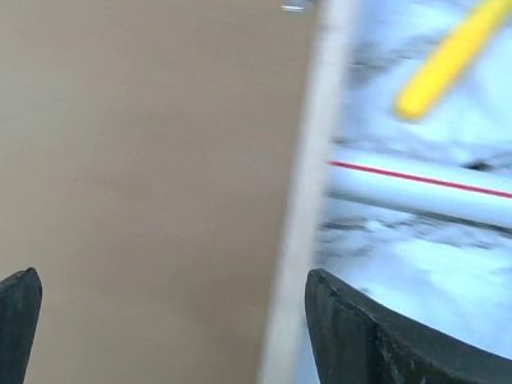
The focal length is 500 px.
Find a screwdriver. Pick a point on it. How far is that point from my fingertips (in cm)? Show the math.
Where the fingertips would meet: pixel (169, 281), depth ≈ 14.9 cm
Screwdriver: pixel (463, 43), depth ≈ 26.5 cm
Forward = object depth - fingertip depth = 26.5 - 14.9 = 11.6 cm
Right of the fingertips ≈ 15.3 cm
Down from the fingertips ≈ -11.2 cm
Distance = sqrt(forward^2 + right^2 + down^2) = sqrt(11.6^2 + 15.3^2 + (-11.2)^2) = 22.2 cm
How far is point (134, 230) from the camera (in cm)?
27.8
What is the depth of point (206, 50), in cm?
26.7
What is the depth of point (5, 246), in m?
0.293
